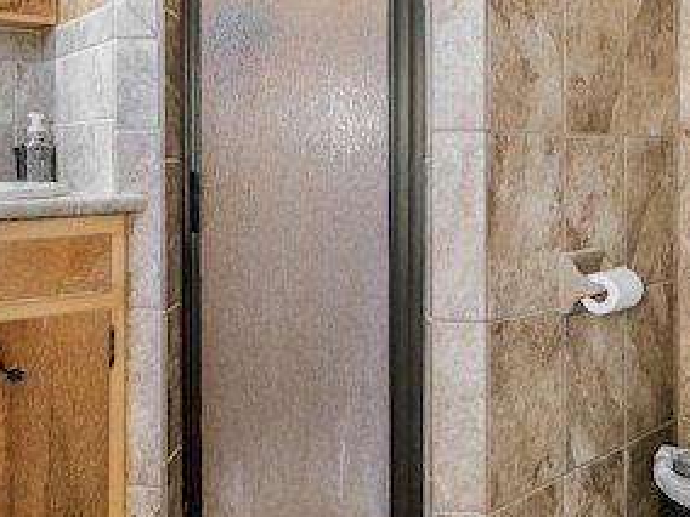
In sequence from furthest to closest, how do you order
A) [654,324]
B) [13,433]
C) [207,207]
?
1. [654,324]
2. [207,207]
3. [13,433]

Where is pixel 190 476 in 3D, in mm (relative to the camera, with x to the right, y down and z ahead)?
(-371, 505, 1691)

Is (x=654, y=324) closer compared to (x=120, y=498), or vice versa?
(x=120, y=498)

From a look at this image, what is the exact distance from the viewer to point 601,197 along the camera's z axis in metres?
1.69

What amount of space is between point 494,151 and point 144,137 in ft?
2.46

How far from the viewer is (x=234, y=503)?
5.62 ft

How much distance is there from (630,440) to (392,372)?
2.23ft

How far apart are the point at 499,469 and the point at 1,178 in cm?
147

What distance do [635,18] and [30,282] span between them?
154 cm

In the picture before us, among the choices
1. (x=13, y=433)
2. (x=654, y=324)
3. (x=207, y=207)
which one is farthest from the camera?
(x=654, y=324)

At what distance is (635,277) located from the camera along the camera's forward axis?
163 cm

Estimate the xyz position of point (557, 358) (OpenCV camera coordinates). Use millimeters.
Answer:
(470, 211, 1628)

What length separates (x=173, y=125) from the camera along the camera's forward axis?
4.98ft

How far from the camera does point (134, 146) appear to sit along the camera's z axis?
1.46 m

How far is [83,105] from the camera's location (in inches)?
63.9

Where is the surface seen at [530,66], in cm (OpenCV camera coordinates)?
(40, -42, 148)

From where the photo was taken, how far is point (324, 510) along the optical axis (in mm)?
1698

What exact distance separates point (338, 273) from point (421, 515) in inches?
22.3

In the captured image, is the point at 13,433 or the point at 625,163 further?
the point at 625,163

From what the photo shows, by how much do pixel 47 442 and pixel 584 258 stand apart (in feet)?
4.03

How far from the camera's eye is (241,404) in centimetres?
167

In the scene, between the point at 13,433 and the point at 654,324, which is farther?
the point at 654,324

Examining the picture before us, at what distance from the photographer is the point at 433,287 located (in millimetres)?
1484
